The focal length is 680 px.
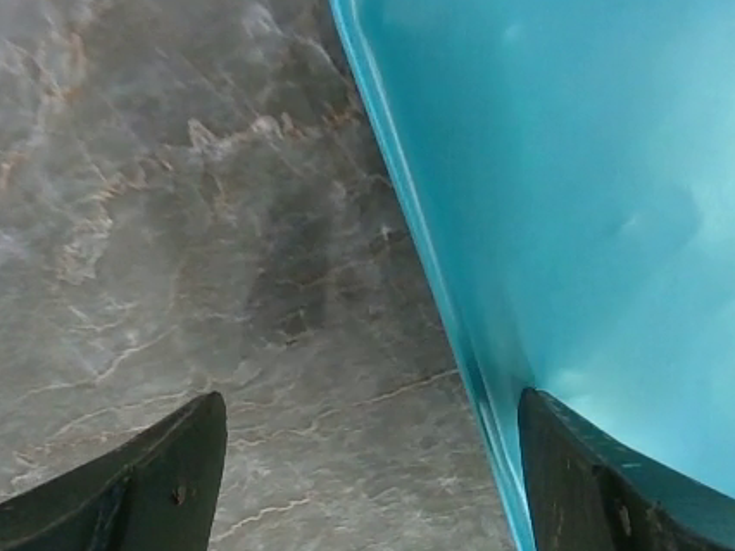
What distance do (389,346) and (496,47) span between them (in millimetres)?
66

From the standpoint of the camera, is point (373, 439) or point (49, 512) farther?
point (373, 439)

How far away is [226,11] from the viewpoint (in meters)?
0.126

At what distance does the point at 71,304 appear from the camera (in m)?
0.159

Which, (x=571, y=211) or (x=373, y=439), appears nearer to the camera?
(x=571, y=211)

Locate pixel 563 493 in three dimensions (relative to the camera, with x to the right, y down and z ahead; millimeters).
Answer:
(33, 36, 110)

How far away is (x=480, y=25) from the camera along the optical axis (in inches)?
4.76

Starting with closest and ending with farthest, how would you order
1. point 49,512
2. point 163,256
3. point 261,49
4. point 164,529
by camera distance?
point 49,512 → point 164,529 → point 261,49 → point 163,256

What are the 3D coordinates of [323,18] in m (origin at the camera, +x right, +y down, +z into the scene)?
(-0.008, -0.046, 0.125)

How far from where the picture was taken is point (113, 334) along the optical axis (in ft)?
0.527

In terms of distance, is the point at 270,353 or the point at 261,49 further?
the point at 270,353

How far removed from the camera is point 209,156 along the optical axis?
139 millimetres

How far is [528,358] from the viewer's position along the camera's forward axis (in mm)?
149

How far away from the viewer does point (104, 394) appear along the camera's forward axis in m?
0.169

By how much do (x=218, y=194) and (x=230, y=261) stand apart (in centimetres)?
1.5

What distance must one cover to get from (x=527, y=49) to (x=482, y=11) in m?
0.010

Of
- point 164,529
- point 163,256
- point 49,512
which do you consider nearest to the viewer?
point 49,512

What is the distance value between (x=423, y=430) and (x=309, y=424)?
1.10 inches

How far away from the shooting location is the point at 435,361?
0.501 ft

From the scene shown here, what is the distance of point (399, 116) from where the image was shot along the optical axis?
0.130m

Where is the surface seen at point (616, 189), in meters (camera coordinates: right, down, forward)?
(0.048, -0.017, 0.130)

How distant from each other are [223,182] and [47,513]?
0.078 meters
